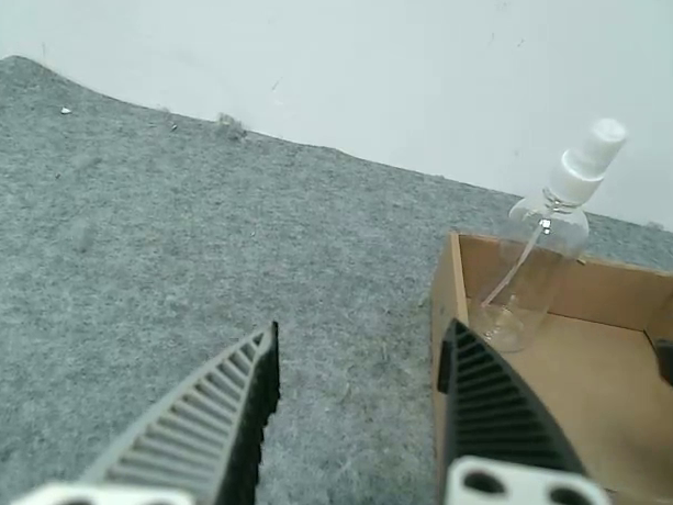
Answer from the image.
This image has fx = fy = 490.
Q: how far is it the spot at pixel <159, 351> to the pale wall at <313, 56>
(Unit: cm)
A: Approximately 35.6 centimetres.
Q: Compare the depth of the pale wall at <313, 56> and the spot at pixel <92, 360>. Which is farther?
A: The pale wall at <313, 56>.
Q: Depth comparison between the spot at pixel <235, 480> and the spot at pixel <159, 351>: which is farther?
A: The spot at pixel <159, 351>.
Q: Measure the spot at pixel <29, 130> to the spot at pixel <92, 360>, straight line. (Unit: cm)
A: Approximately 31.2 centimetres.
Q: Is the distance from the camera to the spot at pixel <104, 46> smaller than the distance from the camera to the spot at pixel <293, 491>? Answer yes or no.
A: No.
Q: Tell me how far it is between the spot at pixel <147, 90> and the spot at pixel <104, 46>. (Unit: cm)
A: Approximately 6.5 centimetres.
